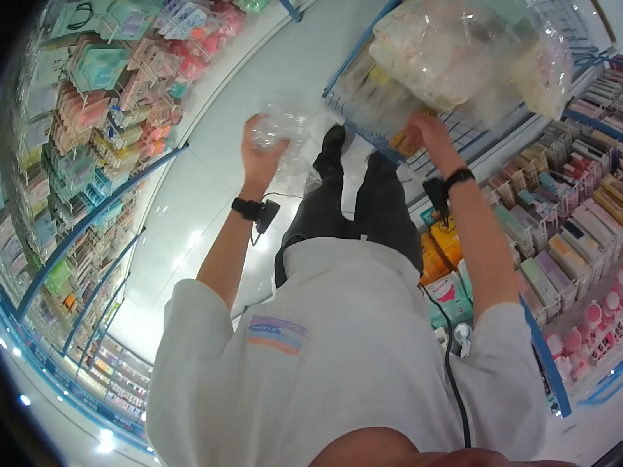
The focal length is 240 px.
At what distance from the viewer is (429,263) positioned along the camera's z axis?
1157 mm

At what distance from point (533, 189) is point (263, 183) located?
146.4cm

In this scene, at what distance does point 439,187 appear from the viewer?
1.376ft

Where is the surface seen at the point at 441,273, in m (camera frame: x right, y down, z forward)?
(0.703, 0.229, 1.162)

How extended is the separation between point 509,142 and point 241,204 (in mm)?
1527

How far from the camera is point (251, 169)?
1.433 feet

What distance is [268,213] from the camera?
49.2 cm

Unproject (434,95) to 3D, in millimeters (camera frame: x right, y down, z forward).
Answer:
(285, -327, 444)

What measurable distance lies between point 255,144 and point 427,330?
407mm

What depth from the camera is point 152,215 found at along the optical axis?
6.850ft

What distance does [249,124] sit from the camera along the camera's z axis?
1.330 feet

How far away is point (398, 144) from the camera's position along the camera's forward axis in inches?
27.34

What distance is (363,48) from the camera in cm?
50.7

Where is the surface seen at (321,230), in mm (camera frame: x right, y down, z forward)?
(27, -7, 673)

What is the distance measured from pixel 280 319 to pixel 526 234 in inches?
43.14

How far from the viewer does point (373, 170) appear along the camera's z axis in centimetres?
98.7
